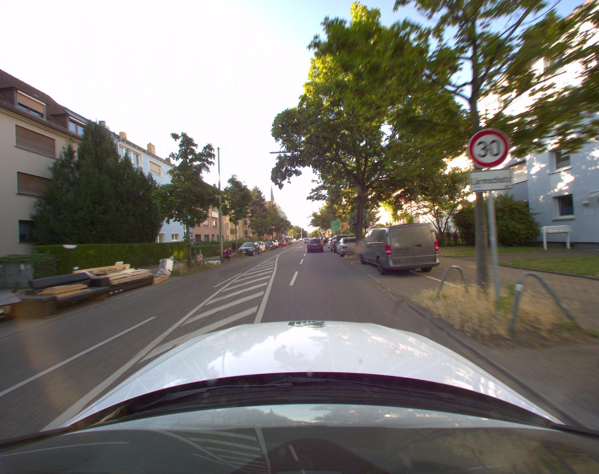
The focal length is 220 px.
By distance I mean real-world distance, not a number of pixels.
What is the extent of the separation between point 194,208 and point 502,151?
13.5 m

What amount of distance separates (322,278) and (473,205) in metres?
16.1

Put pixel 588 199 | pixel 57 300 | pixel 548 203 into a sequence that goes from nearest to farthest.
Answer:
pixel 57 300
pixel 588 199
pixel 548 203

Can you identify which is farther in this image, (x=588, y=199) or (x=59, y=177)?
(x=59, y=177)

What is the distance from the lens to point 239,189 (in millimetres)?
21053

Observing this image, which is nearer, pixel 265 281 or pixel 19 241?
pixel 265 281

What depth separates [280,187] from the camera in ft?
47.1

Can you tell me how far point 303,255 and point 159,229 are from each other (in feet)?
40.1

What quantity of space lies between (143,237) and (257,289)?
14.7 m

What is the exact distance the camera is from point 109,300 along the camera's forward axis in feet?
23.0

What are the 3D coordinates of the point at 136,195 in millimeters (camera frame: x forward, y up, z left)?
(16882, 2985, 12562)

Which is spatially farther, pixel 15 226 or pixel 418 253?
pixel 15 226

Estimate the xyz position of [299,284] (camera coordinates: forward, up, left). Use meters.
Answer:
(7.49, -1.61, 0.14)

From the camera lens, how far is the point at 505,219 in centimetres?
1412

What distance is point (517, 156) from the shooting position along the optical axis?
14.5 ft

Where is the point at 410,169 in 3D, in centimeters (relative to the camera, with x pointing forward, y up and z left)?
(516, 149, -246)

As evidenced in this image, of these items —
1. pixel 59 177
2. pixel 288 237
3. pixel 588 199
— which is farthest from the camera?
pixel 288 237

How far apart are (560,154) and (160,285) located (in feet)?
40.3

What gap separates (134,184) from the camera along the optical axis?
1640 cm

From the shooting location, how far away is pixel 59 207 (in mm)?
14568

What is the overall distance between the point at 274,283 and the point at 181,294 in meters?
2.99

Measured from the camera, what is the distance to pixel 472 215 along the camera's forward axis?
16176 mm

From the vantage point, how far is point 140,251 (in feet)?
48.9
